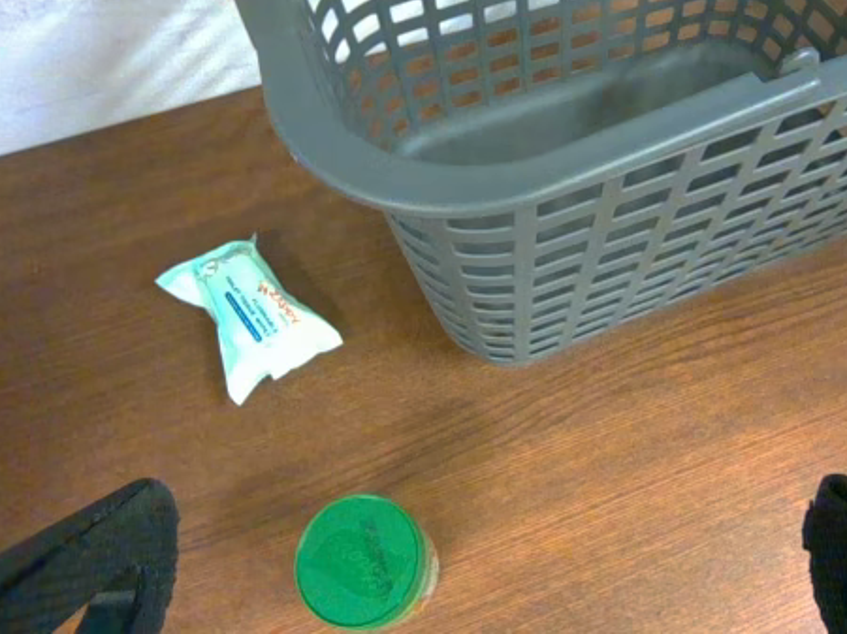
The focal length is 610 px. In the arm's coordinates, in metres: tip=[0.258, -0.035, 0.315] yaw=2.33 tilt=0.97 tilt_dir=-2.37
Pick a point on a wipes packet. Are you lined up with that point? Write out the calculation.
Wipes packet: at (275, 333)
Spot straight below the gripper: (523, 607)
Error right in the image ≈ -0.179 m
Error up in the image ≈ 0.175 m
Image right, in the arm's axes = (cos(yaw), sin(yaw)) = (cos(2.33), sin(2.33)) = (-0.688, 0.725)
Image up, in the arm's axes = (-sin(yaw), cos(yaw)) = (-0.725, -0.688)
Move = error right × image right + error up × image up = -0.179 × (-0.688, 0.725) + 0.175 × (-0.725, -0.688) = (-0.004, -0.250) m
New position = tip + move = (0.258, -0.035) + (-0.004, -0.250) = (0.254, -0.285) m
Distance to move = √((-0.004)² + (-0.250)²) = 0.250 m
Lined up (within 0.02 m)? 0.250 ≥ 0.02, so no
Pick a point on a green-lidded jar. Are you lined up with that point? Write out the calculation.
Green-lidded jar: at (367, 567)
Spot straight below the gripper: (523, 607)
Error right in the image ≈ -0.080 m
Error up in the image ≈ 0.015 m
Image right, in the arm's axes = (cos(yaw), sin(yaw)) = (cos(2.33), sin(2.33)) = (-0.688, 0.725)
Image up, in the arm's axes = (-sin(yaw), cos(yaw)) = (-0.725, -0.688)
Move = error right × image right + error up × image up = -0.080 × (-0.688, 0.725) + 0.015 × (-0.725, -0.688) = (0.044, -0.068) m
New position = tip + move = (0.258, -0.035) + (0.044, -0.068) = (0.302, -0.103) m
Distance to move = √(0.044² + (-0.068)²) = 0.081 m
Lined up (within 0.02 m)? 0.081 ≥ 0.02, so no
